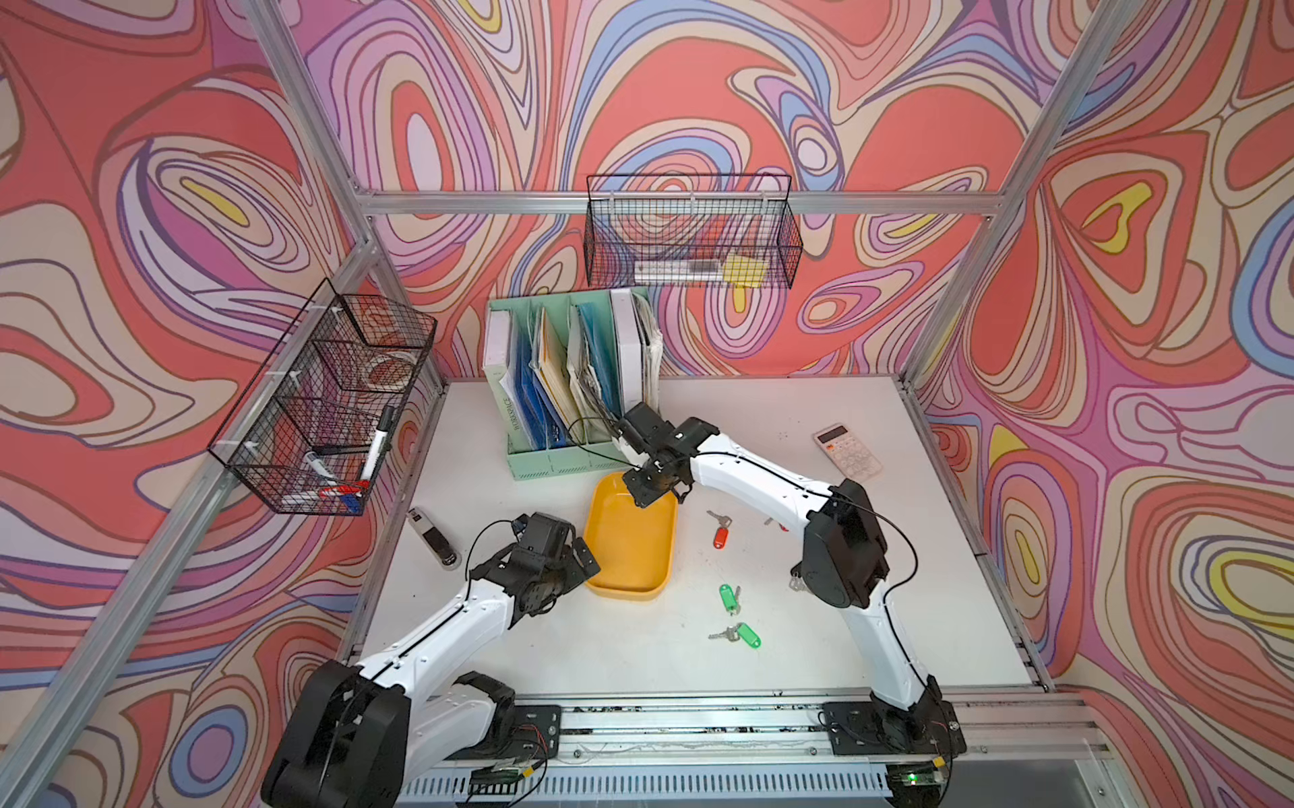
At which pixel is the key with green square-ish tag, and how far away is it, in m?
(741, 631), 0.847 m
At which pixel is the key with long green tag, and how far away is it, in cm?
(730, 597), 88.9 cm
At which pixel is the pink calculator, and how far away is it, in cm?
(841, 441), 108.8 cm
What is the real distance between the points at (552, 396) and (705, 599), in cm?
47.7
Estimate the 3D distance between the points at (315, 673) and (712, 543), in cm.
66.3
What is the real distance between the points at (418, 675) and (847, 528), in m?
0.485
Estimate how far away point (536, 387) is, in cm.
91.9
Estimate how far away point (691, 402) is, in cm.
121.5
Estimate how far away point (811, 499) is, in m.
0.564
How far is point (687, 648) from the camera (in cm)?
83.6
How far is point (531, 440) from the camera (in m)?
1.006
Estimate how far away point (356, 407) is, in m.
0.937
